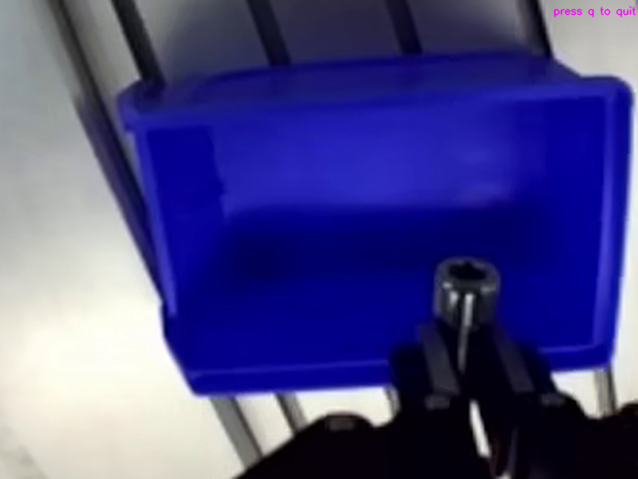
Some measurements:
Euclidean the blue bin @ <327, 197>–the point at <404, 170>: 33 mm
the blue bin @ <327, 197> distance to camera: 302 mm
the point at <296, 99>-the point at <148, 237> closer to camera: The point at <296, 99>
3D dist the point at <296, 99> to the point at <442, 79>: 46 mm
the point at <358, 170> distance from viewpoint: 297 mm
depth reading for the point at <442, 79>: 226 mm
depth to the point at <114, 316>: 317 mm
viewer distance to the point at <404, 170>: 297 mm
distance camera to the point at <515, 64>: 250 mm
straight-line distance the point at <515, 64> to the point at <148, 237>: 165 mm
